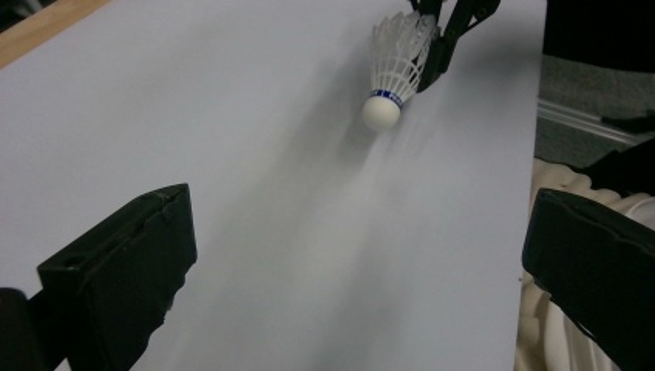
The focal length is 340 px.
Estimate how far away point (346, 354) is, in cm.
19.7
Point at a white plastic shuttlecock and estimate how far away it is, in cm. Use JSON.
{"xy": [403, 34], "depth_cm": 23.5}
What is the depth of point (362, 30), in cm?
38.7
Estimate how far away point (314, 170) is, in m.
0.272
